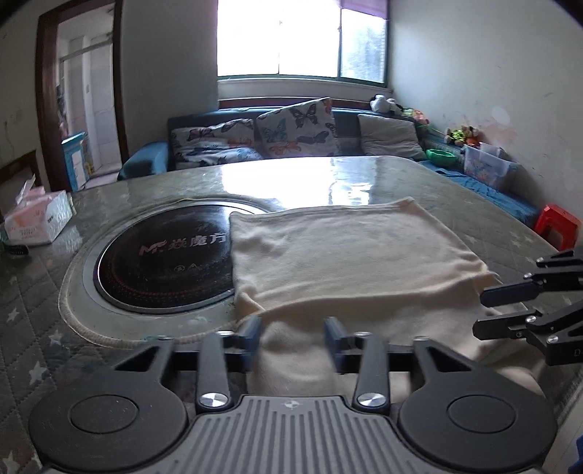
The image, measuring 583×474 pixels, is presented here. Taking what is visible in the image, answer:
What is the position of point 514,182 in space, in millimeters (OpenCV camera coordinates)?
(1739, -584, 1537)

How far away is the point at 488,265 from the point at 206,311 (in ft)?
1.097

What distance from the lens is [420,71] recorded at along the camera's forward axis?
2165 millimetres

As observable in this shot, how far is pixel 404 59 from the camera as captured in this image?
2.311 meters

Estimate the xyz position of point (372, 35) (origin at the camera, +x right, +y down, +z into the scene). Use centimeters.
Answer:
(95.2, -265.3, 232.5)

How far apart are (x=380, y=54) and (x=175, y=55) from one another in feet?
7.876

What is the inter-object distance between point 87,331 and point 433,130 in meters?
2.801

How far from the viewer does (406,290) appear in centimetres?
21.8

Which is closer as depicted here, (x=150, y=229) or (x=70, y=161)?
(x=150, y=229)

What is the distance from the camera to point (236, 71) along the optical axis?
7.468 feet

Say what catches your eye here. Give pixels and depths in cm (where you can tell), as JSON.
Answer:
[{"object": "quilted table cover", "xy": [36, 327]}, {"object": "cream garment", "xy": [346, 262], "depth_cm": 27.5}, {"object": "tissue box", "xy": [36, 222]}, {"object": "red stool", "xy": [558, 226]}, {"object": "black cooktop", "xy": [164, 262], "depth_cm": 28.2}]

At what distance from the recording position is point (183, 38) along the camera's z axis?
4.641ft

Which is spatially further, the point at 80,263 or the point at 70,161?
the point at 70,161

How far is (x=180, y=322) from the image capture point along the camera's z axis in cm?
21.0

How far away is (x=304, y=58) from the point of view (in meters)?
2.371

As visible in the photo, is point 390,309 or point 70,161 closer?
point 390,309

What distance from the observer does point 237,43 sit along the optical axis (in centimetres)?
209.2

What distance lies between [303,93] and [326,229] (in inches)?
107.98
